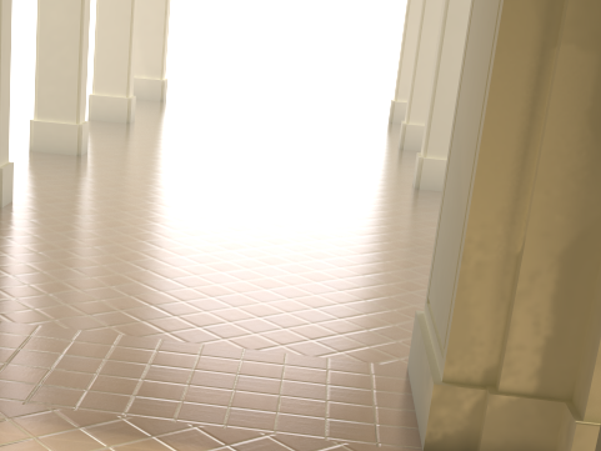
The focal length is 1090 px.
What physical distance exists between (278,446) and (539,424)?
4.77 feet

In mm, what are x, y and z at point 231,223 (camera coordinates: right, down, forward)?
(-745, -21, 11875)

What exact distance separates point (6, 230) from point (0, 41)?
2.01 m

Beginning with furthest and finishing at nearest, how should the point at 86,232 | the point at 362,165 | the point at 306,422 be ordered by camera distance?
1. the point at 362,165
2. the point at 86,232
3. the point at 306,422

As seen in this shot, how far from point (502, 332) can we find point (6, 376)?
304cm

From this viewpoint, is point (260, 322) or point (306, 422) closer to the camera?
point (306, 422)

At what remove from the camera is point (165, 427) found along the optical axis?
621 centimetres

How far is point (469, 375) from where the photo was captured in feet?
20.5

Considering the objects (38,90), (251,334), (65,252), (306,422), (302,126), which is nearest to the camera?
(306,422)

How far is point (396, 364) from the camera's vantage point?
7.80m

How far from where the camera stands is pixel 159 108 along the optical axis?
2153cm

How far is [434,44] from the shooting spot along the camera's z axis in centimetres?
1857

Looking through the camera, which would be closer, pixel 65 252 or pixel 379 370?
pixel 379 370

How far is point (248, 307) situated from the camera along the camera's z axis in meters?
8.78

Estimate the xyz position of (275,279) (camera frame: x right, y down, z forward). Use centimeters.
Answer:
(-22, 48, 975)

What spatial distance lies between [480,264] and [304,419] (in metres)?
1.43

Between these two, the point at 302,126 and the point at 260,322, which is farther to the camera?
the point at 302,126

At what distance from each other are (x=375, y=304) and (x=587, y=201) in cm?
356

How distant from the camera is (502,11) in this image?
5844 millimetres

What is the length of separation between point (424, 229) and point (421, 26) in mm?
6853

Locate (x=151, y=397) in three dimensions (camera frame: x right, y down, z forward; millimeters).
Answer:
(-915, 1062, 6647)

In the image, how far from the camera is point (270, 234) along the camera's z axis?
11.5 meters

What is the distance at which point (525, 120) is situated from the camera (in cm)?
595
